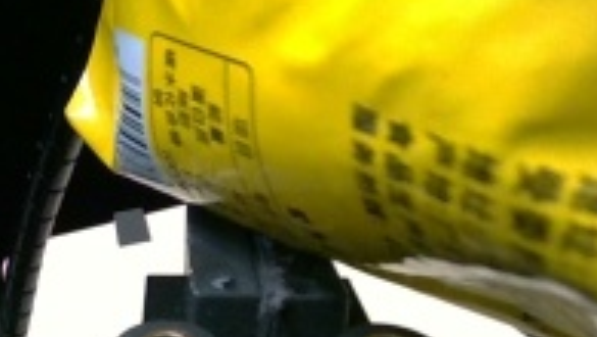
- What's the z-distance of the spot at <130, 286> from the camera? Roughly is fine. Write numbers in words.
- Thirty-seven centimetres.
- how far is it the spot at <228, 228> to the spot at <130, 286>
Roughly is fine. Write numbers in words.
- Twenty-nine centimetres.
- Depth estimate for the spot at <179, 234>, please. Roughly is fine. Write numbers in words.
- Forty-two centimetres.
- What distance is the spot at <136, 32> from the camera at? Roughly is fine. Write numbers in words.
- Eight centimetres.
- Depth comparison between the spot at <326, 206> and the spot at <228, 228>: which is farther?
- The spot at <228, 228>.
